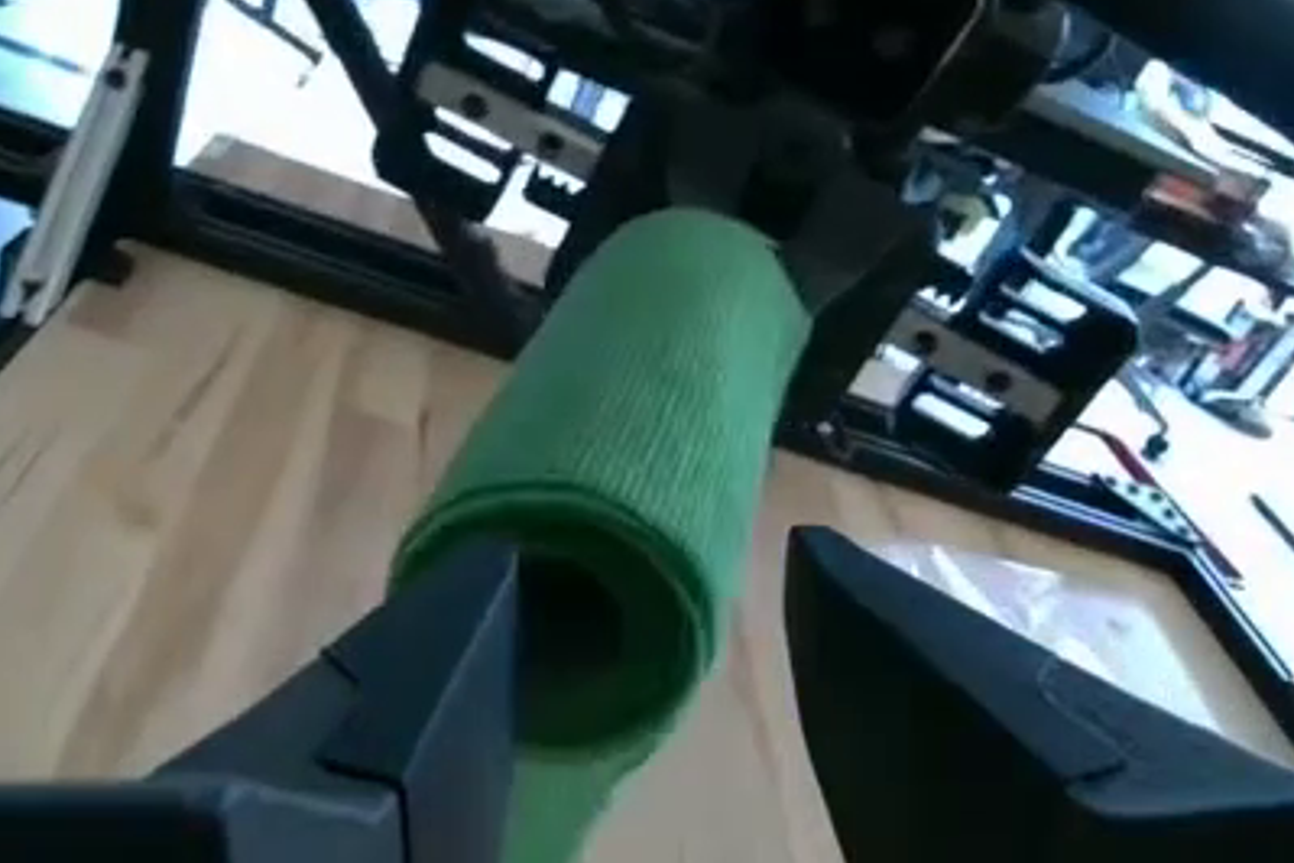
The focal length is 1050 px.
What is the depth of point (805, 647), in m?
0.098
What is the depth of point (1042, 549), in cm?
68.4
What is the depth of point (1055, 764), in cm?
6.1
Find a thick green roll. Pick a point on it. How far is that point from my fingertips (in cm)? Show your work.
Where the fingertips would meet: at (667, 564), depth: about 10.9 cm
Thick green roll: at (604, 475), depth: about 10.7 cm
Ahead = object depth - fingertip depth = 10.7 - 10.9 = -0.2 cm
Right of the fingertips: about -0.7 cm
Down from the fingertips: about -0.9 cm
Straight-line distance = sqrt(ahead^2 + right^2 + down^2) = sqrt((-0.2)^2 + (-0.7)^2 + (-0.9)^2) = 1.2 cm
